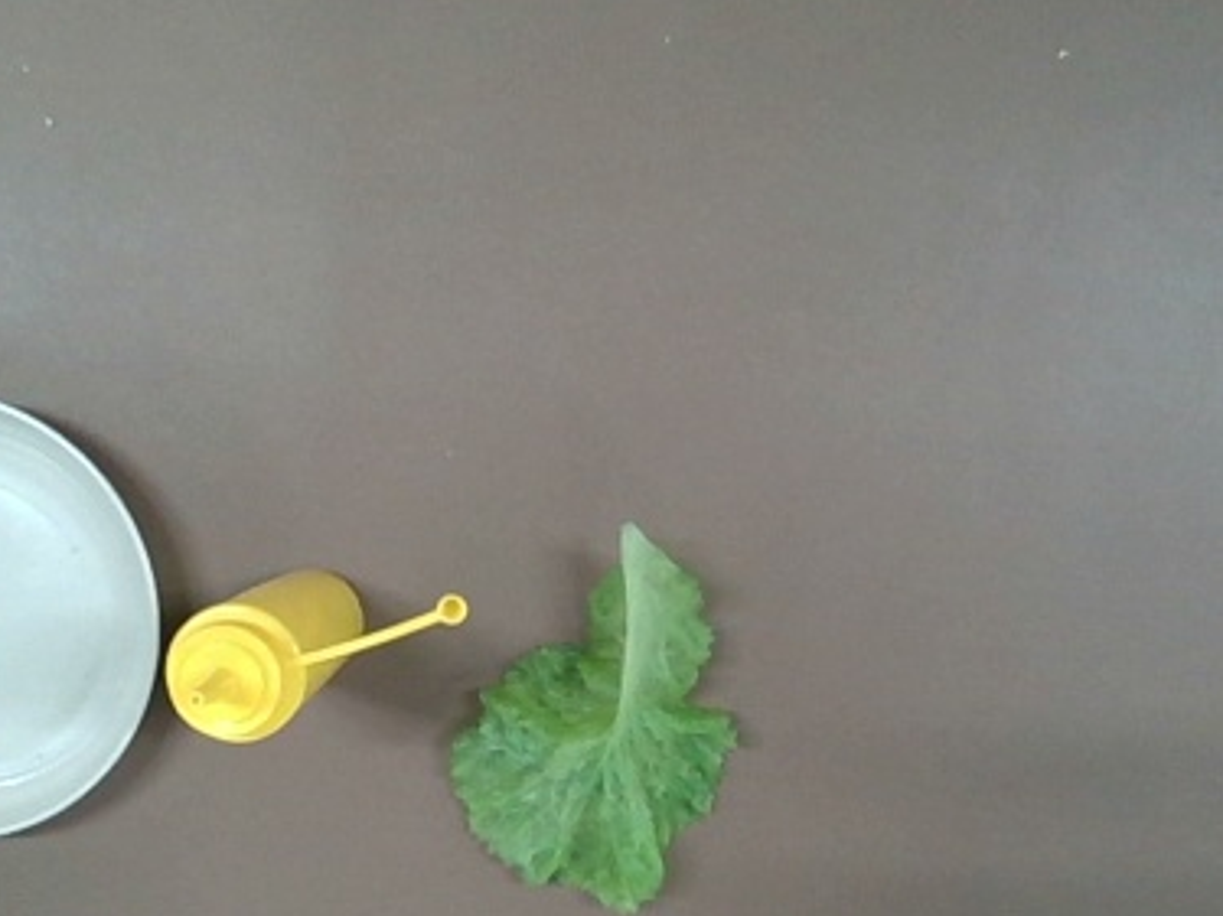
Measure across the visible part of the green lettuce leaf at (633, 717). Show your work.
Real size ≈ 13.6 cm
Opposite edges: (509, 863), (709, 630)
Apparent size = √((709 - 509)² + (863 - 630)²) = 307 px
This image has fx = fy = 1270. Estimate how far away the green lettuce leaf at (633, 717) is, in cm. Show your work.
Depth = focal length × real size / apparent size = 1270 × 13.6 / 307 = 56.3 cm
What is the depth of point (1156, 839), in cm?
56.7
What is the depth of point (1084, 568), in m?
0.552
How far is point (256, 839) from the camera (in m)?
0.580
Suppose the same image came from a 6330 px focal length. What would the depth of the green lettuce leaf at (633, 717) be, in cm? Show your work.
Depth = focal length × real size / apparent size = 6330 × 13.6 / 307 = 280.4 cm
